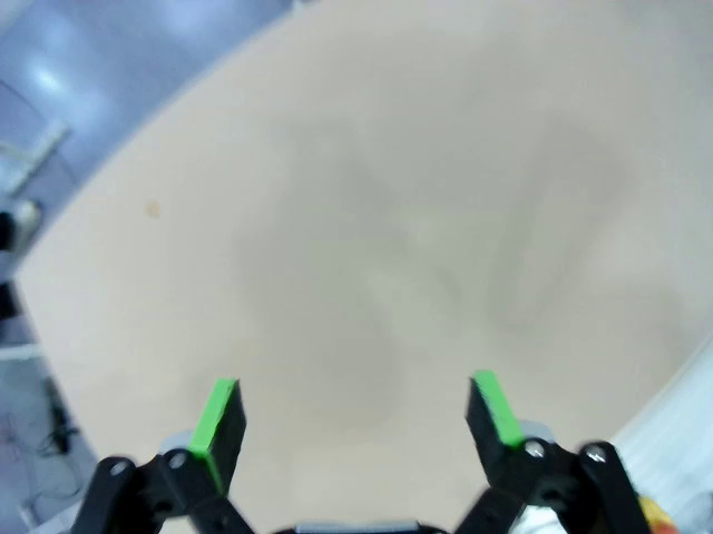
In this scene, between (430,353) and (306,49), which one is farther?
(306,49)

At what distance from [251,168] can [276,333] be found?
0.169 metres

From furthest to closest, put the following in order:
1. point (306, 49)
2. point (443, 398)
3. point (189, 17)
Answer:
point (189, 17) > point (306, 49) > point (443, 398)

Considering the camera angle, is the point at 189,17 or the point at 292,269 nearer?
the point at 292,269

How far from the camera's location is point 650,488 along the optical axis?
0.449m

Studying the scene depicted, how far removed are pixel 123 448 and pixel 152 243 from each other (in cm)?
24.9

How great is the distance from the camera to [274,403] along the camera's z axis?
0.380 m

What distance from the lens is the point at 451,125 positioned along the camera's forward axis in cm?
37.5

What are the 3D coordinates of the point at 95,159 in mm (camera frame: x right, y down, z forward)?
(-1107, -488, 1423)

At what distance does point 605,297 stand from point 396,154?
0.254 m

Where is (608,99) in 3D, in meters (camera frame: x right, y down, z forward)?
(0.281, -0.194, 0.357)

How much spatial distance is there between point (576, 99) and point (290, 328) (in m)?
0.385

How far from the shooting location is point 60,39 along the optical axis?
1547mm

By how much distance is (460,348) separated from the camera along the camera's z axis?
36.4cm

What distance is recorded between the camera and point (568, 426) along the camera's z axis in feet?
1.138

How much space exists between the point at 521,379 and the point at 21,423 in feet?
7.124

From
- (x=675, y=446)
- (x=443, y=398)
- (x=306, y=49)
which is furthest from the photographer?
(x=675, y=446)

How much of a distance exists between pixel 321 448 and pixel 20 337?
1.865 meters

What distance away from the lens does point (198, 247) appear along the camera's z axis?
0.397 meters

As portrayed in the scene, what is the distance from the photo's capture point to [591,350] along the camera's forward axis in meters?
0.349

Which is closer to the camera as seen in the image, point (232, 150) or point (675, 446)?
point (232, 150)

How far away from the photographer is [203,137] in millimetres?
405

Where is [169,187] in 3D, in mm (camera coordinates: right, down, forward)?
(-204, -95, 406)
